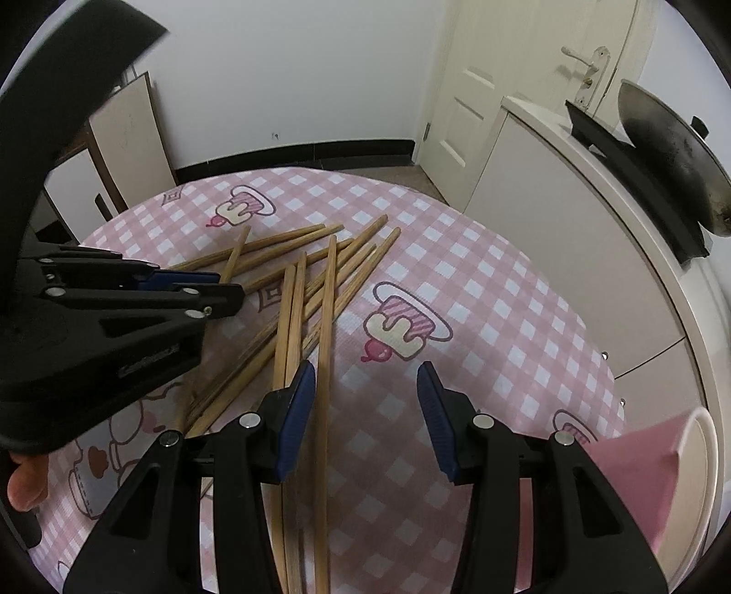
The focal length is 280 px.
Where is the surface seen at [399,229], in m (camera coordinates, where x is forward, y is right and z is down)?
(0.196, 0.025, -0.049)

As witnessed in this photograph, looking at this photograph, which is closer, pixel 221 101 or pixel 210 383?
pixel 210 383

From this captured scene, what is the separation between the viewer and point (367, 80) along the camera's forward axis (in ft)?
3.50

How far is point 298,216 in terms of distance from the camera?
0.20 metres

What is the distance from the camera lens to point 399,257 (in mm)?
186

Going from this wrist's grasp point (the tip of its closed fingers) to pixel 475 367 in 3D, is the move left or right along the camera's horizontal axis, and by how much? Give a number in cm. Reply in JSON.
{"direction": "right", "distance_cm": 6.2}

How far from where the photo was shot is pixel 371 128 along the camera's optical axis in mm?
1327

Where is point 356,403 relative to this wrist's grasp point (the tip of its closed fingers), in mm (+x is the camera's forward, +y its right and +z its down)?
(4, -5, 16)

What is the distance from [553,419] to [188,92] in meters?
1.53

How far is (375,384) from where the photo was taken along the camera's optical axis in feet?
0.46

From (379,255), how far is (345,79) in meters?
1.33

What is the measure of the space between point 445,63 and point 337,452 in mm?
1517

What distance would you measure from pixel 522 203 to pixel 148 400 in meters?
0.46

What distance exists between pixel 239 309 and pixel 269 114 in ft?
4.48

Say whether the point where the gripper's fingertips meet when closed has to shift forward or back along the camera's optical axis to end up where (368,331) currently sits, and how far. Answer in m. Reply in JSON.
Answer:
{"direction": "forward", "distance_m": 0.026}

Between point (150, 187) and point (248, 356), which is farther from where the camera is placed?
point (150, 187)

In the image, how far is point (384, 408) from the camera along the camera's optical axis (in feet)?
0.44

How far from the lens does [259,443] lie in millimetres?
62

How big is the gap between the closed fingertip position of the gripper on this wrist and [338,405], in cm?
2.1

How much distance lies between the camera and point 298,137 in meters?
1.27

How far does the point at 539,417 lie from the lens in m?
0.14

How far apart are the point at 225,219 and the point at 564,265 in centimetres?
37.4

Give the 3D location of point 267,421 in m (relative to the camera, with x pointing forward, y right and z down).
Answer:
(0.070, -0.027, 0.034)

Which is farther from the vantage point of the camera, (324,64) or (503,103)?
(324,64)

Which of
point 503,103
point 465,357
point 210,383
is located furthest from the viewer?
point 503,103

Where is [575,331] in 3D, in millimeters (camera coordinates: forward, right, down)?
(171, 161, 25)

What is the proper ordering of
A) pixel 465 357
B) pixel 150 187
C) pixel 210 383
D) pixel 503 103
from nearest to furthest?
1. pixel 210 383
2. pixel 465 357
3. pixel 503 103
4. pixel 150 187
